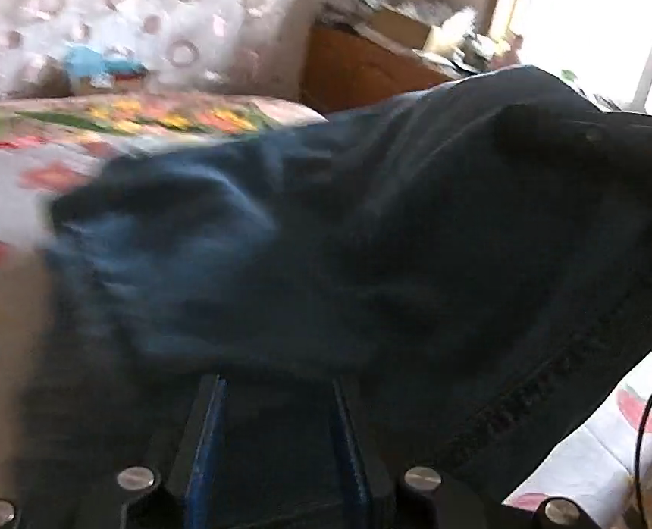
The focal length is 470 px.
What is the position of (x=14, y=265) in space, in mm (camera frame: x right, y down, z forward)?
(-203, 0, 255)

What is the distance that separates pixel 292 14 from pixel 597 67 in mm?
1431

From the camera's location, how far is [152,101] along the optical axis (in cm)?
131.4

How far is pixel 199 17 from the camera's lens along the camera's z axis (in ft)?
5.949

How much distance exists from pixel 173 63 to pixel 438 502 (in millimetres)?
2167

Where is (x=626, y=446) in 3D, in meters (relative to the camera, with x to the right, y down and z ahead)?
(0.224, 0.130, 0.269)

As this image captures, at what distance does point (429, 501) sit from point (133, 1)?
2.124 metres

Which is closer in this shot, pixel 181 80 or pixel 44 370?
pixel 44 370

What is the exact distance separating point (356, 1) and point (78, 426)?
2.167 m

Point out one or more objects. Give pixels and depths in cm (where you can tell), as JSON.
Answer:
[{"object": "wooden sideboard", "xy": [359, 71], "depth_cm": 193.4}, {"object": "jeans", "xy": [359, 238]}]

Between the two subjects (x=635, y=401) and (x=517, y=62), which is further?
(x=517, y=62)

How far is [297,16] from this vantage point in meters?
2.060

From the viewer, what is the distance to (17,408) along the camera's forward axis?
180 mm

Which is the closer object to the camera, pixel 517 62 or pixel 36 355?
pixel 36 355

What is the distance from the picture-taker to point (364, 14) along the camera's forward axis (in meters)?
1.888

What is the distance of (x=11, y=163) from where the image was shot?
1.160 feet

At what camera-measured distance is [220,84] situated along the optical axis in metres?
2.056

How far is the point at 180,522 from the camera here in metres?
0.066
